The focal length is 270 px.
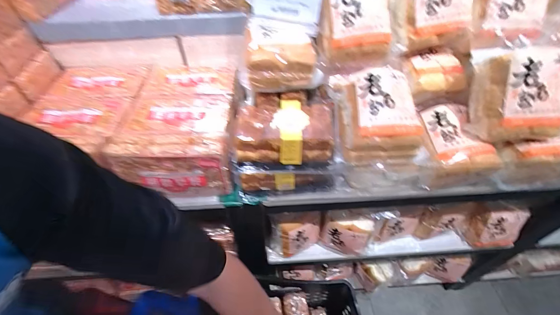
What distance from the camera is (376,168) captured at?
55.5 cm

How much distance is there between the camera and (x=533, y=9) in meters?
0.552

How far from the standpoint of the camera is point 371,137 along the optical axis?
1.640 ft

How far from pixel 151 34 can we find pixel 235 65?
0.781 feet

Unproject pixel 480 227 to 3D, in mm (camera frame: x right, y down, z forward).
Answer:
(630, 220, 845)

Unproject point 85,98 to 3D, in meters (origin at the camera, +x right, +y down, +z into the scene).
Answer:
(-0.472, -0.143, 0.651)

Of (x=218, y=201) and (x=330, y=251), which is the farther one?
(x=330, y=251)

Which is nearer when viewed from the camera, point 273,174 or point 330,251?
point 273,174

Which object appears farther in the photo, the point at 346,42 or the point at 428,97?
the point at 428,97

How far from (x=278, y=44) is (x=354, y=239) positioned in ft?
1.829

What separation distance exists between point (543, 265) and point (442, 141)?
3.250 ft

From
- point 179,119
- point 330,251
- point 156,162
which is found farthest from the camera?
point 330,251

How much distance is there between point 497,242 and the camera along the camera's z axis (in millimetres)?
857

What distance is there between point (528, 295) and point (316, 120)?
1449 mm

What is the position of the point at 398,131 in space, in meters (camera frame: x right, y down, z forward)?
(0.217, -0.047, 0.492)

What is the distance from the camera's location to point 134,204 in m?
0.258

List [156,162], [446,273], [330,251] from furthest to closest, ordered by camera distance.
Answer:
1. [446,273]
2. [330,251]
3. [156,162]

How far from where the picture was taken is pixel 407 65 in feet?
2.106

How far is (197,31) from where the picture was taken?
27.65 inches

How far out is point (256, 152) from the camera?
53.2 cm

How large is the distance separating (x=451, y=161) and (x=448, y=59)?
241mm

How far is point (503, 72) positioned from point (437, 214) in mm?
449

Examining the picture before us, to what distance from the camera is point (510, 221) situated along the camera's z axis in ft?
2.658
